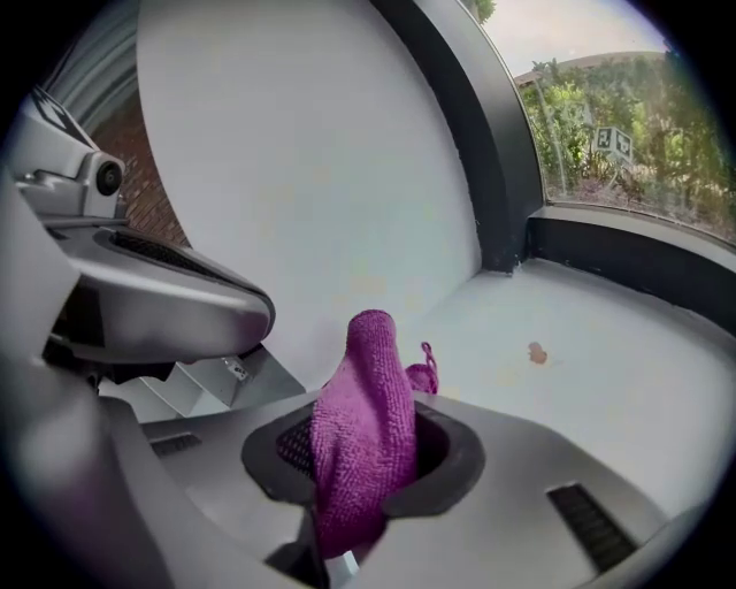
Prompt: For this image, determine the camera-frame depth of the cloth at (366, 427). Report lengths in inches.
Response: About 2.4 in

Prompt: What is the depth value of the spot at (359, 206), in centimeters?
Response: About 12.6 cm

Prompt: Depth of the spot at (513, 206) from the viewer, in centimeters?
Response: About 12.9 cm

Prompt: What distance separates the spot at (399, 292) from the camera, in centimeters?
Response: About 16.5 cm

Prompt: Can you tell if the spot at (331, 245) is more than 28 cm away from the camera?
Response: No

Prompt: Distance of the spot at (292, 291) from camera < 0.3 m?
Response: Yes

